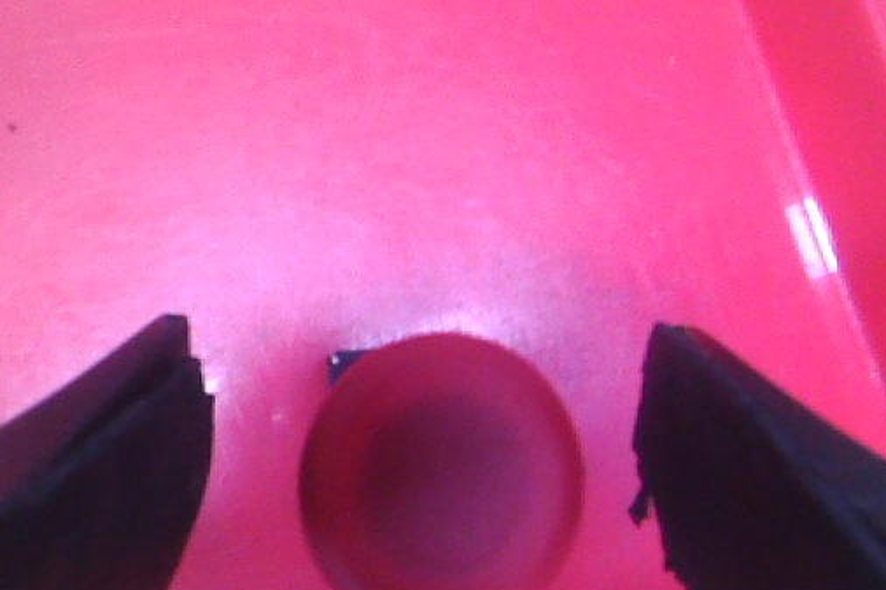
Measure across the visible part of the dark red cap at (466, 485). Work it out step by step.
True span: about 4.0 cm
Edge pixels: (300, 485), (583, 485)
Apparent span = 583 - 300 = 283 px
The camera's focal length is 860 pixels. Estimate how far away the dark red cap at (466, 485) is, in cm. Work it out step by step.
Depth = focal length * true span / apparent span = 860 * 4.0 / 283 = 12.2 cm
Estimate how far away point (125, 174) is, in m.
0.20
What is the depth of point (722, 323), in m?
0.20
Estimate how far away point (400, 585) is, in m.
0.11
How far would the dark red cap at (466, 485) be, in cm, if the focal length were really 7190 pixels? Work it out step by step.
Depth = focal length * true span / apparent span = 7190 * 4.0 / 283 = 101.6 cm
